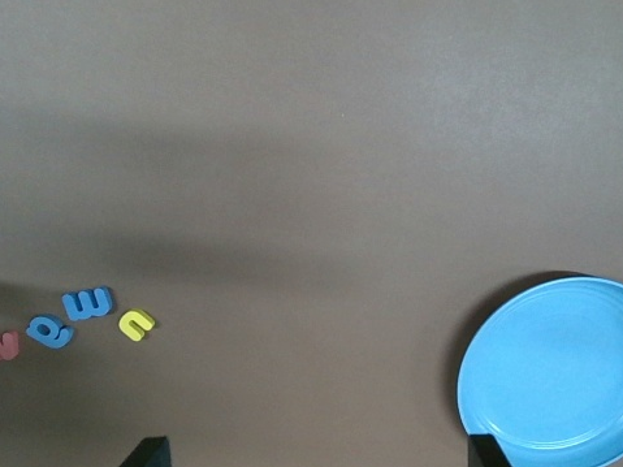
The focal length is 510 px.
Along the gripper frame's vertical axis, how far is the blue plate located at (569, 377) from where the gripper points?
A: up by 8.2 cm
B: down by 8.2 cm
B: down by 8.2 cm
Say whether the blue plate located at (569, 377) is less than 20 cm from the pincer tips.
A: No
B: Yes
A: No
